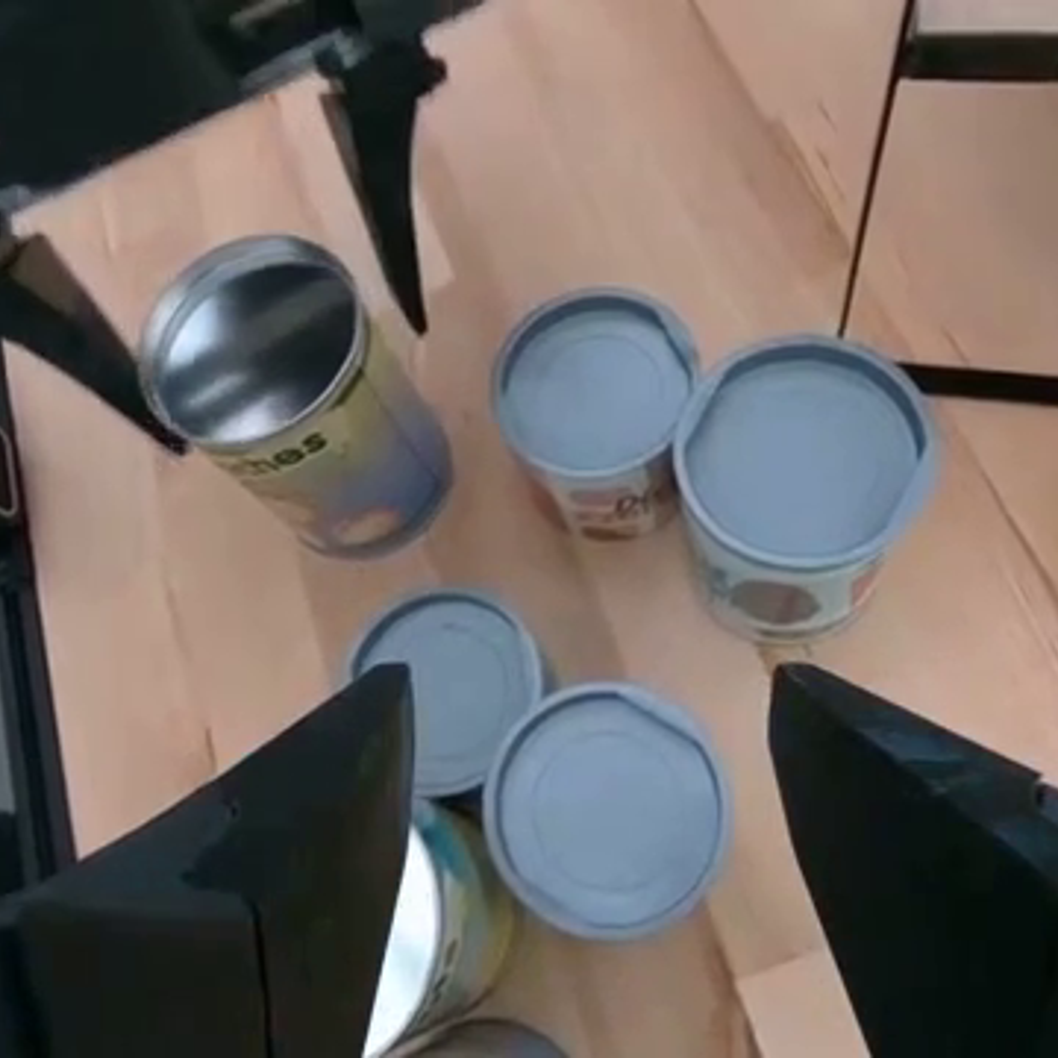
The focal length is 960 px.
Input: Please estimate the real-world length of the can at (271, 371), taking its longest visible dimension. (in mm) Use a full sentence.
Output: In the real world, the longest dimension of the can at (271, 371) is about 112 millimetres.
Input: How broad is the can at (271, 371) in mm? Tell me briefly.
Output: The breadth of the can at (271, 371) is about 59 millimetres.
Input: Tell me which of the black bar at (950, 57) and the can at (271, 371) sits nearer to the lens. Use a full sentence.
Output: Of the black bar at (950, 57) and the can at (271, 371), the camera is closer to the black bar.
